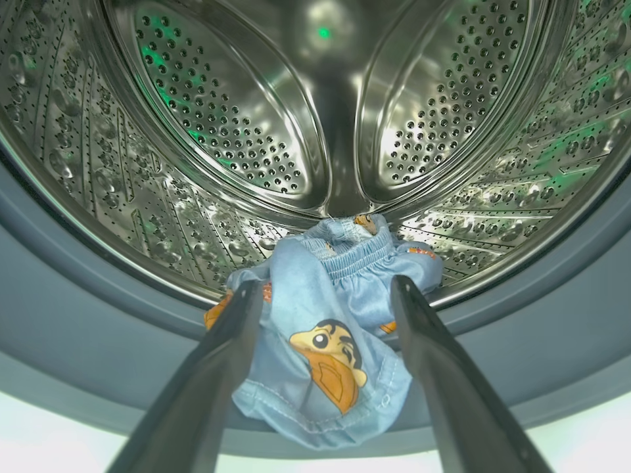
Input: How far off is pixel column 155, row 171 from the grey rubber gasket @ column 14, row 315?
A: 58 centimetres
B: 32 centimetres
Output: B
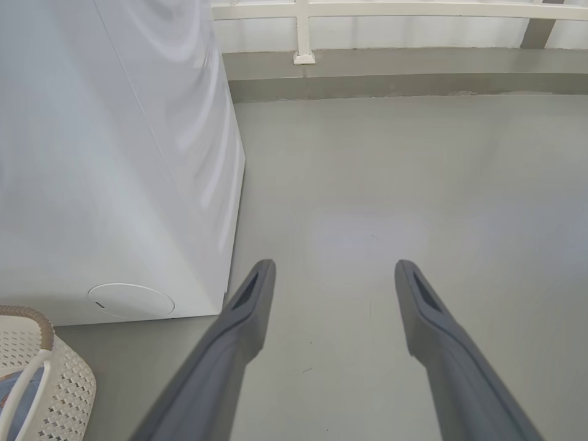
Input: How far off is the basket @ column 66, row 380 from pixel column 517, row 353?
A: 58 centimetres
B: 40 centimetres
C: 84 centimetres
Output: A
